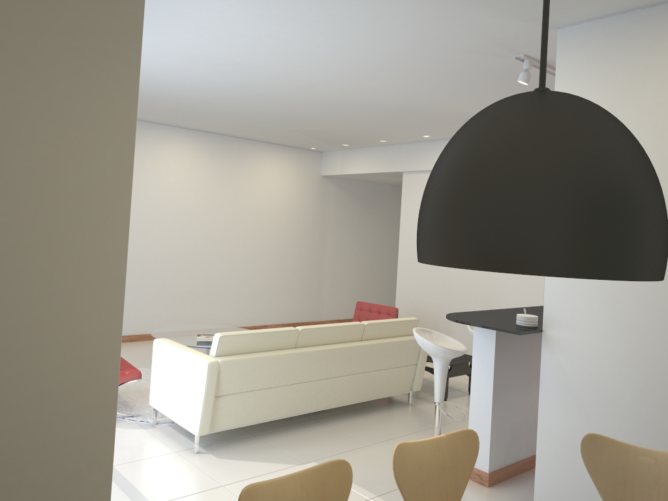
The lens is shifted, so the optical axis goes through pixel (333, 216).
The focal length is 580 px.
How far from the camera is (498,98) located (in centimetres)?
579

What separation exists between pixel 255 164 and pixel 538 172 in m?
8.62

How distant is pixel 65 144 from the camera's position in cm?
218

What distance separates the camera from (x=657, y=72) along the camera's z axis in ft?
10.9

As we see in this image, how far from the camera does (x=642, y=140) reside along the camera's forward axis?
11.0 feet

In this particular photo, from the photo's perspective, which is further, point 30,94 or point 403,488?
point 403,488

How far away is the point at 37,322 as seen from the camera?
2132 millimetres

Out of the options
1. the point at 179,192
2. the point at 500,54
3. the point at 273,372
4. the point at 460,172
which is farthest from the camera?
the point at 179,192

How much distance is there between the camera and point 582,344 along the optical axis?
355 cm

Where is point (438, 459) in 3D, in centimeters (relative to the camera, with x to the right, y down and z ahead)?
(46, 108, 256)

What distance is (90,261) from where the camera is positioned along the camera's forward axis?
2.25 meters

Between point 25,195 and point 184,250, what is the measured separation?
6.84 m

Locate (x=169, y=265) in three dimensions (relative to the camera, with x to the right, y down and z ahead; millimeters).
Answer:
(-2462, 732, 8666)

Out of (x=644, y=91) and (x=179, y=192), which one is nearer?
(x=644, y=91)

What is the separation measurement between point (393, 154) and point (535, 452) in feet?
18.0

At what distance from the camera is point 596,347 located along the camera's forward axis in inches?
137

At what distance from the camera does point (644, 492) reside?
101 inches

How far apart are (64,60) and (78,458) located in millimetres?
1523

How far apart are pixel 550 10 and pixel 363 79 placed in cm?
212

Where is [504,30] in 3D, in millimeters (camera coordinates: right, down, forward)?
(1159, -1260, 3924)

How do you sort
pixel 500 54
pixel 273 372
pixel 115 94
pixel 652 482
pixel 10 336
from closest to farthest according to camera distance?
pixel 10 336 < pixel 115 94 < pixel 652 482 < pixel 500 54 < pixel 273 372

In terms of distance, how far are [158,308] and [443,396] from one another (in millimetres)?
5276

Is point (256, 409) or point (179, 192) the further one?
point (179, 192)
